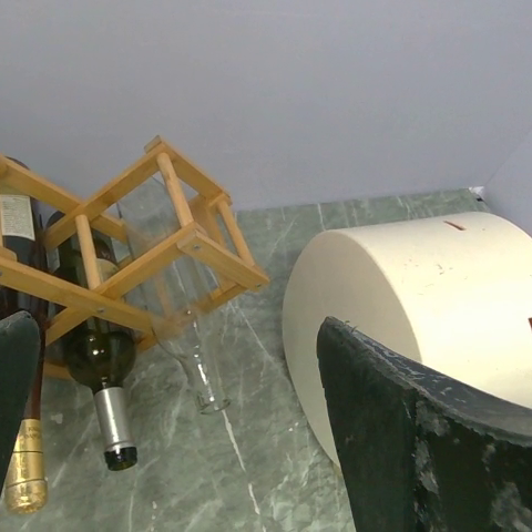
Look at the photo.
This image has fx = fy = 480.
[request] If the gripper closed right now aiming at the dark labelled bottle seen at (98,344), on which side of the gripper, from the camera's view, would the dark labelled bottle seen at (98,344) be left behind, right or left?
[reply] left
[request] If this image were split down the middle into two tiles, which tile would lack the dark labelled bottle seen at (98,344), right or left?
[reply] right
